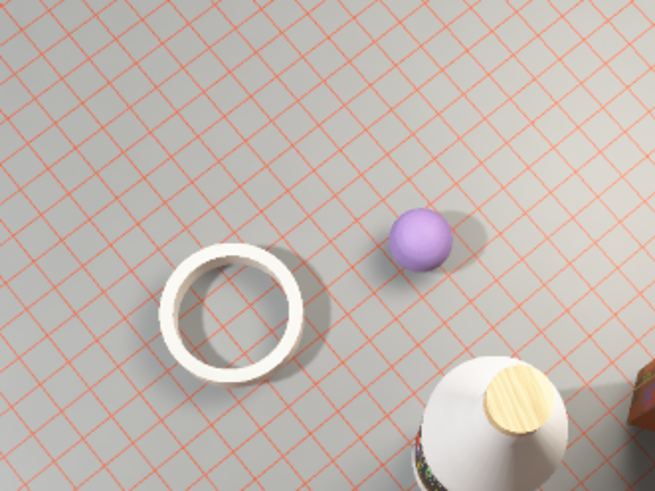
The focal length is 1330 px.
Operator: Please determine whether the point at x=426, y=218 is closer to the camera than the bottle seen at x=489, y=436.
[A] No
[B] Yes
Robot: [A] No
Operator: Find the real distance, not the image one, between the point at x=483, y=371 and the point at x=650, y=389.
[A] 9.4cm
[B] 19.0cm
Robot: [B] 19.0cm
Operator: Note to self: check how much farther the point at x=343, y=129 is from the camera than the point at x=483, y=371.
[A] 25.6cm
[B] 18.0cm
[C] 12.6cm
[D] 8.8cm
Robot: [A] 25.6cm
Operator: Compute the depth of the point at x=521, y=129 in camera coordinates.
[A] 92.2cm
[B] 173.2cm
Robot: [A] 92.2cm
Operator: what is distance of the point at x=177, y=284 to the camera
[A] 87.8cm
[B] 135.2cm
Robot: [A] 87.8cm
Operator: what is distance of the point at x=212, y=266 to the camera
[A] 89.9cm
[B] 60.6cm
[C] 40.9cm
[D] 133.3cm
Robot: [A] 89.9cm
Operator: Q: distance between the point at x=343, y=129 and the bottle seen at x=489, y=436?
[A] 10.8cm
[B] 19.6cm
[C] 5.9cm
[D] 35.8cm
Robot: [D] 35.8cm
